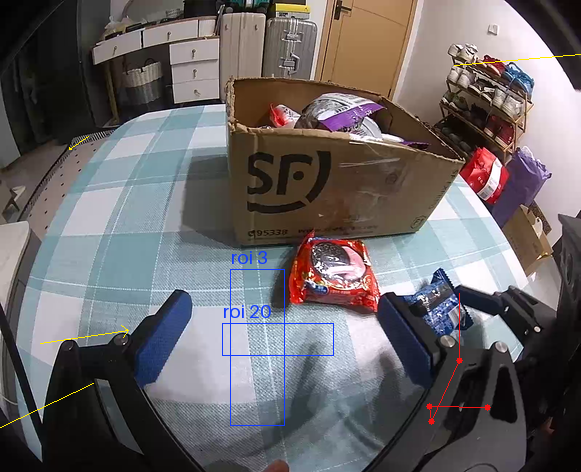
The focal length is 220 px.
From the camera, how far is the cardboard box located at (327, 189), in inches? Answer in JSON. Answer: {"answer_in": 5.9}
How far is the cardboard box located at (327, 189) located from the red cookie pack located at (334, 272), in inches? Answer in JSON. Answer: {"answer_in": 2.4}
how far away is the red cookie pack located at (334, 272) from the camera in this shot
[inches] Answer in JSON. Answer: {"answer_in": 6.2}
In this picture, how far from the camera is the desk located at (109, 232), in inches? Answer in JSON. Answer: {"answer_in": 7.3}
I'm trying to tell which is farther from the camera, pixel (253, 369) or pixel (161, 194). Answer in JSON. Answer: {"answer": "pixel (161, 194)"}
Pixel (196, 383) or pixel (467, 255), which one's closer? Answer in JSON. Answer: {"answer": "pixel (196, 383)"}
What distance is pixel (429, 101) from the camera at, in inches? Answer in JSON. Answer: {"answer_in": 60.6}
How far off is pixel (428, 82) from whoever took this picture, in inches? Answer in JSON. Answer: {"answer_in": 57.6}
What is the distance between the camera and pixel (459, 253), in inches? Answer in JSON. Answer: {"answer_in": 8.5}
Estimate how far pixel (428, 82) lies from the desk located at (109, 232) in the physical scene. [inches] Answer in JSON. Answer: {"answer_in": 97.0}
